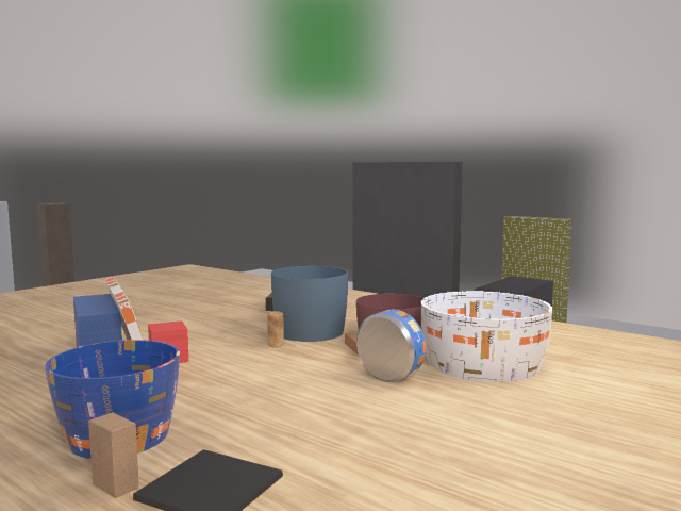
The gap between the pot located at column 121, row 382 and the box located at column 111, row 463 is 2.0 cm.
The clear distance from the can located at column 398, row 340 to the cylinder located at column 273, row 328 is 15.7 cm.
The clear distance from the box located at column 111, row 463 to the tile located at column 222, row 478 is 1.0 cm.
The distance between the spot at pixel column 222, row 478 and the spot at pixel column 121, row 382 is 12.2 cm.
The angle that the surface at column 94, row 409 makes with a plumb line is 9°.
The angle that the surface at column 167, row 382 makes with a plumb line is 7°.
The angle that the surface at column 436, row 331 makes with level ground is 87°.
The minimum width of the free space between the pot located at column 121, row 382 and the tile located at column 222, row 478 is 5.0 cm.
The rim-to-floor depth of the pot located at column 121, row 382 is 7.5 cm.
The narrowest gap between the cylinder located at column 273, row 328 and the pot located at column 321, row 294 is 1.5 cm.
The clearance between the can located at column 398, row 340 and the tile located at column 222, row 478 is 24.2 cm.
